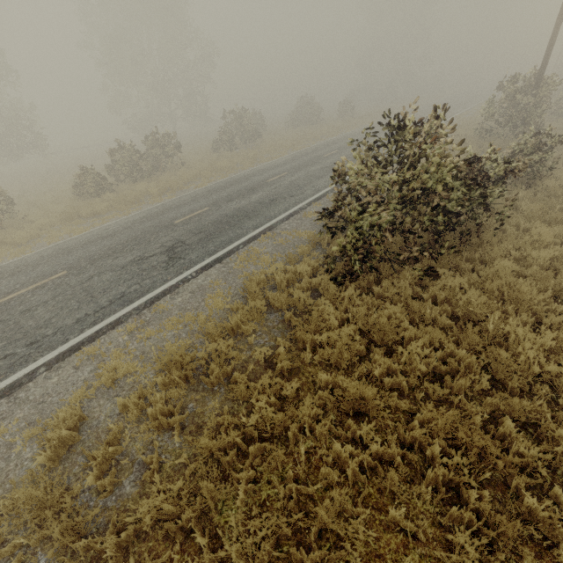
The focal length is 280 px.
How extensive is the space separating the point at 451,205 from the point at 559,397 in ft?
12.6

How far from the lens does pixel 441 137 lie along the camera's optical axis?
18.0 ft

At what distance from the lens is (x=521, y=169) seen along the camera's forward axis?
269 inches

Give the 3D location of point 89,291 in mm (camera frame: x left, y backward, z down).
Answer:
(5270, -7719, 277)

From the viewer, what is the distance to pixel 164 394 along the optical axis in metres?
4.63

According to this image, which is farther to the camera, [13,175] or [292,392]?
[13,175]

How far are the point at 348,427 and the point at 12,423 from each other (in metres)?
5.59

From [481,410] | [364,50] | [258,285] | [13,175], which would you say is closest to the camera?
[481,410]

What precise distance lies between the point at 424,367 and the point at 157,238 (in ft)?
30.6

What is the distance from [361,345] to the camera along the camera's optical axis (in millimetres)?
5379

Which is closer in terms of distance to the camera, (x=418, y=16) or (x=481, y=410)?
(x=481, y=410)

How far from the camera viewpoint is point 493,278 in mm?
5719

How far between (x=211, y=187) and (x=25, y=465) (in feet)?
45.6

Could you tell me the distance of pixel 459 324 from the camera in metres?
5.71

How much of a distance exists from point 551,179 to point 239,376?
43.6ft

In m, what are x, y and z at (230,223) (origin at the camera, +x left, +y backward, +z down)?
(1.93, -10.73, -2.23)

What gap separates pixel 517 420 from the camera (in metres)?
4.06

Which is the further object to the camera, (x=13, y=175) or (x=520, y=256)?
(x=13, y=175)

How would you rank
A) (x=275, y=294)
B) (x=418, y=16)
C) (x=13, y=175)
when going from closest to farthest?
(x=275, y=294) → (x=13, y=175) → (x=418, y=16)

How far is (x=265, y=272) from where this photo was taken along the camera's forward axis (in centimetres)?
737

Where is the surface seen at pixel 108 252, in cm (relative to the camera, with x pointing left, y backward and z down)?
(596, -971, -102)

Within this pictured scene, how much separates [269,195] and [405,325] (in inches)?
375

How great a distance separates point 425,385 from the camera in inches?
172
